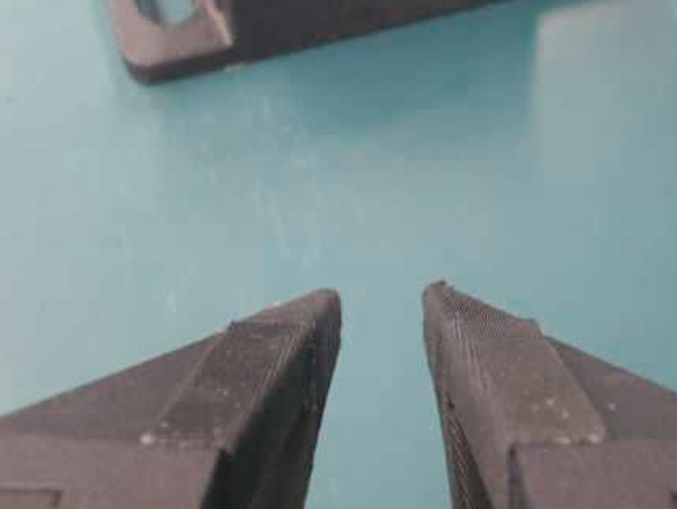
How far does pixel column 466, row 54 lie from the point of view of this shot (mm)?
341 mm
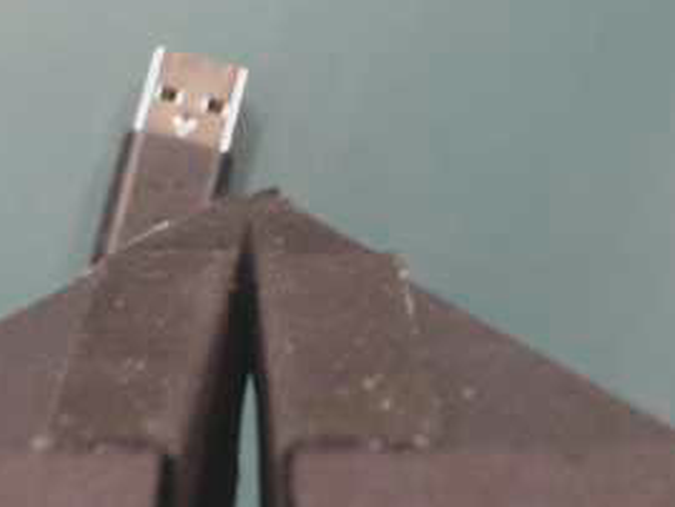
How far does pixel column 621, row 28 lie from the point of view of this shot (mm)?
261 mm
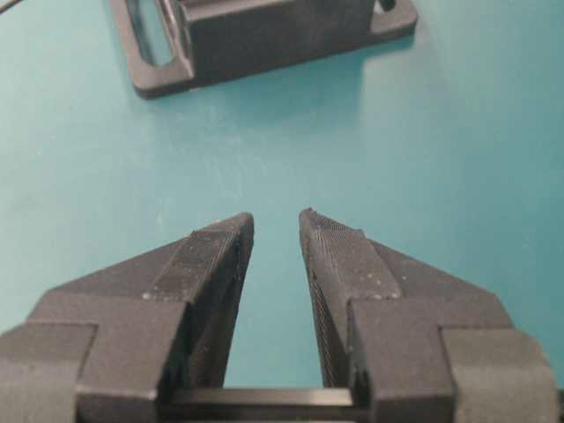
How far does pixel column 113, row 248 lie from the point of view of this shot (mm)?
281 mm
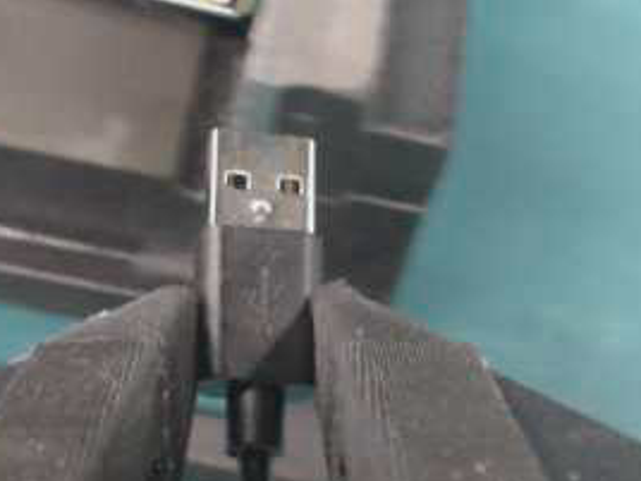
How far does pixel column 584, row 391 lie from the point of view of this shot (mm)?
238 mm
